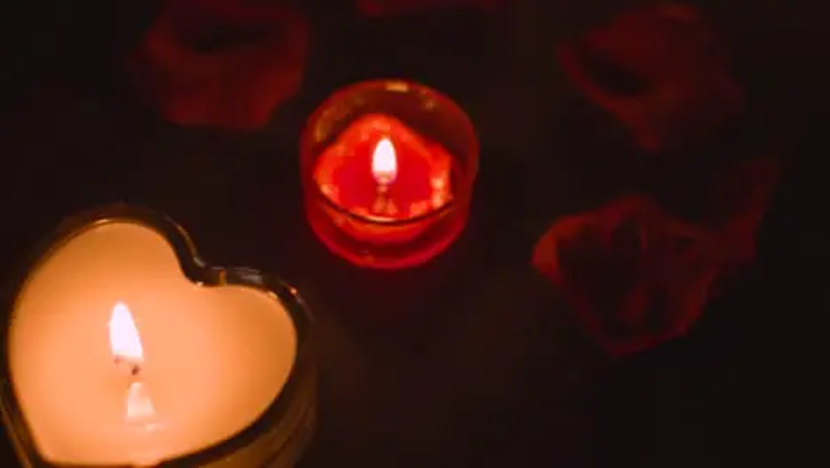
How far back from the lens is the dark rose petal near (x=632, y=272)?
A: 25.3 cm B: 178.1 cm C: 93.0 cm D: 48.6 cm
D
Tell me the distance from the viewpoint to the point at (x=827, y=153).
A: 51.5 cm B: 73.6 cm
A
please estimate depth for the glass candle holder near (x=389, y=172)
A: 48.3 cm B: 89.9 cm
A
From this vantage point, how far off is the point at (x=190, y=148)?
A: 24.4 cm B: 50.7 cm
B
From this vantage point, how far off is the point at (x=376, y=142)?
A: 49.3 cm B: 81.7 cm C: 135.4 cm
A
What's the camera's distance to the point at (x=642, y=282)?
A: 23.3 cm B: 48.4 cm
B
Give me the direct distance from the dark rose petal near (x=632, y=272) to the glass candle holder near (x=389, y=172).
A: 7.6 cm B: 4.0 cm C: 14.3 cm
A
